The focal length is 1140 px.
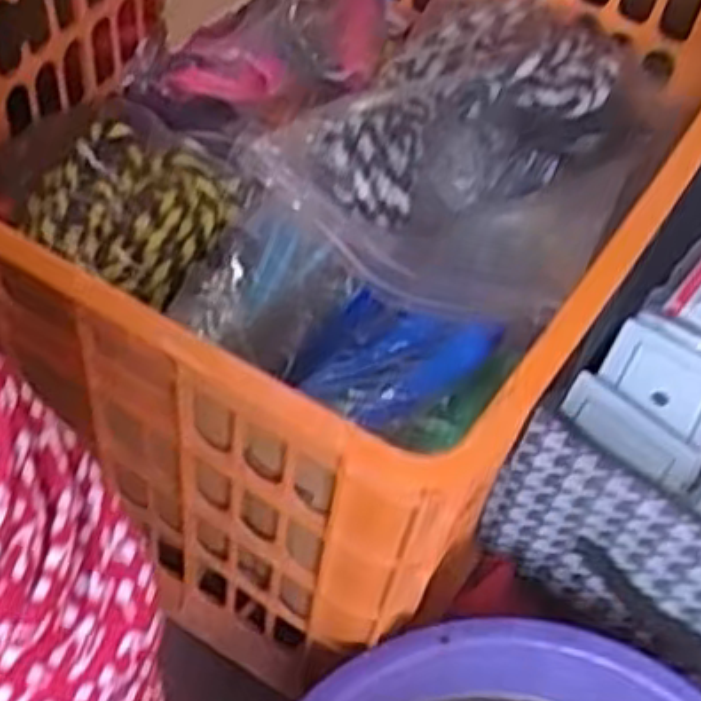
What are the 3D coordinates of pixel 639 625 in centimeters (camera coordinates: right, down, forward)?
(17.4, 16.6, 69.1)

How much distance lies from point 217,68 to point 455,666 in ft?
1.373

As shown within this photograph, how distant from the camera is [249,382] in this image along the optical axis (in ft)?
1.549

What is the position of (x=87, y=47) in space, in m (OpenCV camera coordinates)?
(-0.176, -0.202, 0.775)

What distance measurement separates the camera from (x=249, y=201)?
72.7 centimetres

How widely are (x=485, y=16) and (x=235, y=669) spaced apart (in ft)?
1.450

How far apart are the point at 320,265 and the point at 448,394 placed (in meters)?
0.104

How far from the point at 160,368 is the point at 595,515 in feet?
0.884

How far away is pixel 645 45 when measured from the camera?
0.797 m

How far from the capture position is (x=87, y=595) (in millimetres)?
258

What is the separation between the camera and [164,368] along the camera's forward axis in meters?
0.508

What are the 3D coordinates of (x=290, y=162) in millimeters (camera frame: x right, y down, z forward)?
(-34, -104, 649)

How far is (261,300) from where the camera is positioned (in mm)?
645

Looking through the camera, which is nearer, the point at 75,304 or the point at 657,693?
the point at 75,304

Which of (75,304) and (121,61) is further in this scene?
(121,61)

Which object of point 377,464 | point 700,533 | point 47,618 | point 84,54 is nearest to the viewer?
point 47,618

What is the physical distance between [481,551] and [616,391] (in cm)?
13.3

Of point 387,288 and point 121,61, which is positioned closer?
point 387,288

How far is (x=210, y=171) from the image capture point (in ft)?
2.352

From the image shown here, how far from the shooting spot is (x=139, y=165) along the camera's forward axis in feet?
2.386

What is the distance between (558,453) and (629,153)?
0.191 meters

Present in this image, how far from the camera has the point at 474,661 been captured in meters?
0.621

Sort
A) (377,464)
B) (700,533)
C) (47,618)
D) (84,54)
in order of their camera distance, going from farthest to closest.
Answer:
(84,54), (700,533), (377,464), (47,618)
